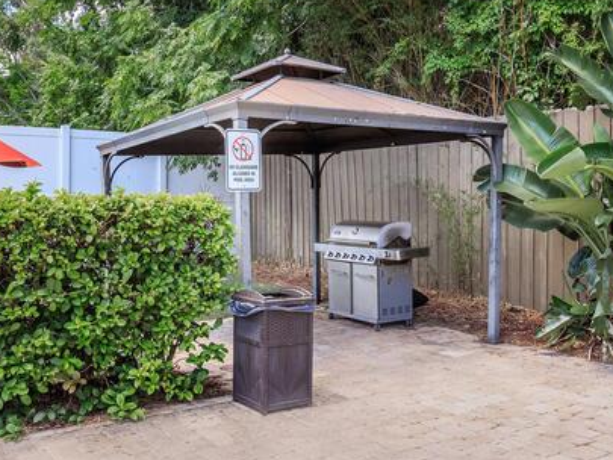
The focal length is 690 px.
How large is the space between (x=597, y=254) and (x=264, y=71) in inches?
133

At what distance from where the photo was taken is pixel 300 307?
4554 millimetres

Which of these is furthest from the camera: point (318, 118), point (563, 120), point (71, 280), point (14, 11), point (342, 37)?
point (14, 11)

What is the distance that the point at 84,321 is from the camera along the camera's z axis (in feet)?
13.7

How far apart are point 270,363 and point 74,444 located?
1.27m

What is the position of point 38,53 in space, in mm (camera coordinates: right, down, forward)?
(-7104, -4669, 18357)

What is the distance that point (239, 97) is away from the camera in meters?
5.00

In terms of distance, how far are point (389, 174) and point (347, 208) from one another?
41.9 inches

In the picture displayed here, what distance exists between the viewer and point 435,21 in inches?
342

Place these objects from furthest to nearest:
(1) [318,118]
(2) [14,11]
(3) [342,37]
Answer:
1. (2) [14,11]
2. (3) [342,37]
3. (1) [318,118]

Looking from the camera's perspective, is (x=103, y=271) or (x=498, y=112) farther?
(x=498, y=112)

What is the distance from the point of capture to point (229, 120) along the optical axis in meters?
4.93

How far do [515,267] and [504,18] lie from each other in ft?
9.06

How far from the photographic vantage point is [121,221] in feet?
14.1

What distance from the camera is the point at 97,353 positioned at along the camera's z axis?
4.29m

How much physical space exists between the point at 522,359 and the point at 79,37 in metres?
10.8

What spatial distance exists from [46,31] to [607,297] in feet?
42.3

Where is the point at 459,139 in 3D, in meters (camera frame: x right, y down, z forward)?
(1.51, -0.89, 6.85)

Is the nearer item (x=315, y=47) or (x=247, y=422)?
(x=247, y=422)

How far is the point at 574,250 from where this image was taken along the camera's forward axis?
7.07 meters

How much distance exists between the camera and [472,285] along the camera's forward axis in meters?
8.28

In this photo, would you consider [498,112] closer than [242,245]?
No

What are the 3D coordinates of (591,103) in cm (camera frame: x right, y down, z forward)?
(284, -126, 694)
